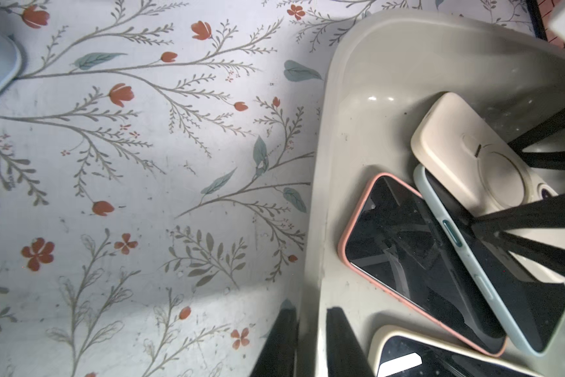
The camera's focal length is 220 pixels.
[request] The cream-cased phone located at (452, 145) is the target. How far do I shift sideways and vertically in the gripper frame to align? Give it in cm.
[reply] right 10.5, up 4.6
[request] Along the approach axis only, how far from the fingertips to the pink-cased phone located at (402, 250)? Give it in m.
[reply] 0.061
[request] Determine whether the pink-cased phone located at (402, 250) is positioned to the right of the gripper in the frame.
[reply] Yep
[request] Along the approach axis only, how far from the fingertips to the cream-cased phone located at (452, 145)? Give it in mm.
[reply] 94
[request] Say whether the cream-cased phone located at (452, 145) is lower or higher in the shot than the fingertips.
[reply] Higher
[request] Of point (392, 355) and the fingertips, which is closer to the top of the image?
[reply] The fingertips
